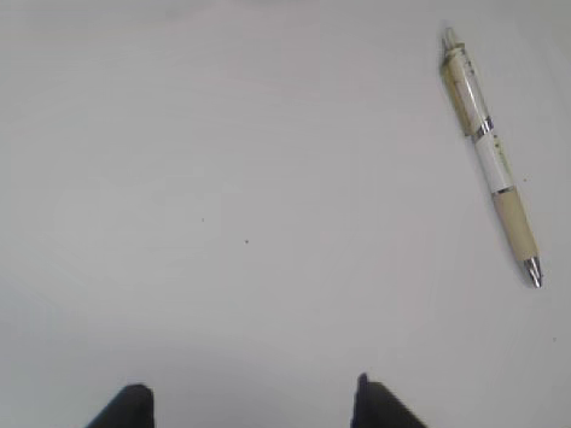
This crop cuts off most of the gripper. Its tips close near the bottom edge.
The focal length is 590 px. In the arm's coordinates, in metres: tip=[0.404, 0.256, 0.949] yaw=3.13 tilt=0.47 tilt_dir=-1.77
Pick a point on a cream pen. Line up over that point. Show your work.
Cream pen: pixel (490, 157)
Going straight down, the gripper lands at: (215, 364)
Offset right in the image ~ 0.146 m
Offset up in the image ~ 0.111 m
Image right, in the arm's axes = (cos(yaw), sin(yaw)) = (cos(3.13), sin(3.13)) = (-1.000, 0.012)
Image up, in the arm's axes = (-sin(yaw), cos(yaw)) = (-0.012, -1.000)
Move = offset right * image right + offset up * image up = 0.146 * (-1.000, 0.012) + 0.111 * (-0.012, -1.000) = (-0.147, -0.109) m
New position = tip + move = (0.404, 0.256) + (-0.147, -0.109) = (0.257, 0.147) m
Distance to move = sqrt((-0.147)**2 + (-0.109)**2) = 0.183 m
Lined up to begin with (within 0.02 m)? 0.183 >= 0.02, so no
